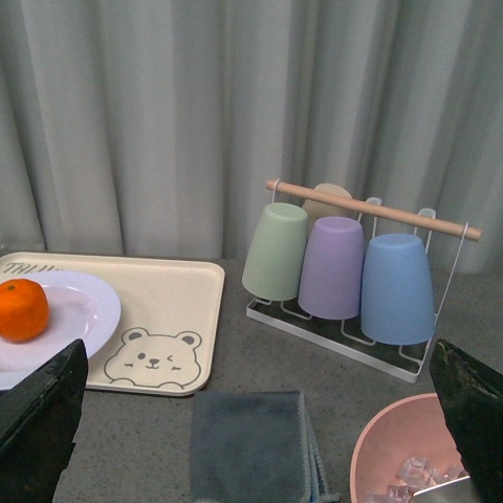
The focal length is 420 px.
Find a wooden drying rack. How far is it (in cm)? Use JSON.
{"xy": [447, 227], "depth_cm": 44.9}
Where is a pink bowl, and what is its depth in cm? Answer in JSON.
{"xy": [394, 437], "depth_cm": 34.7}
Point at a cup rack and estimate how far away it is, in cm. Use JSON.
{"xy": [343, 337], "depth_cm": 53.7}
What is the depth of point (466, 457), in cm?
8.8
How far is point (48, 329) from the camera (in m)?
0.556
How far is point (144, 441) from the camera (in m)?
0.414
